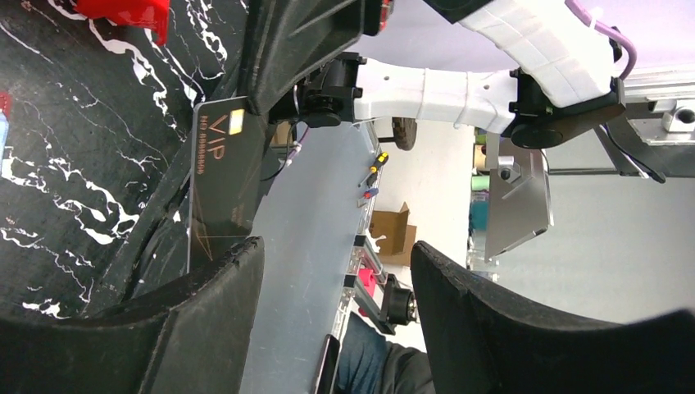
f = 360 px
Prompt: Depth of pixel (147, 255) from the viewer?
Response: The camera is 351 mm from pixel (147, 255).

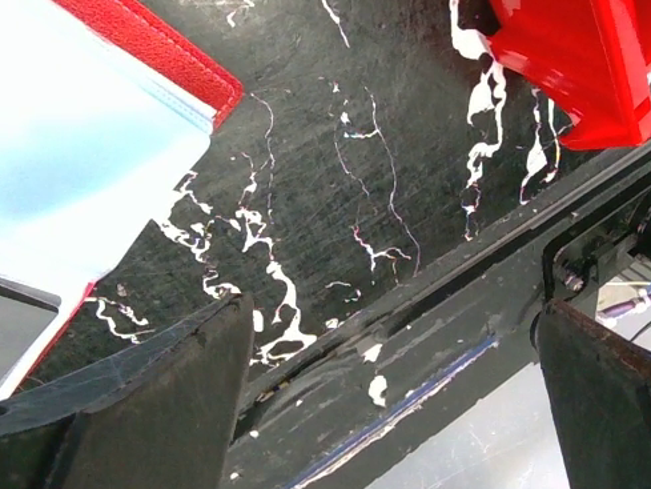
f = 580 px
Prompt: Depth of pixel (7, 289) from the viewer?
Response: The camera is 190 mm from pixel (7, 289).

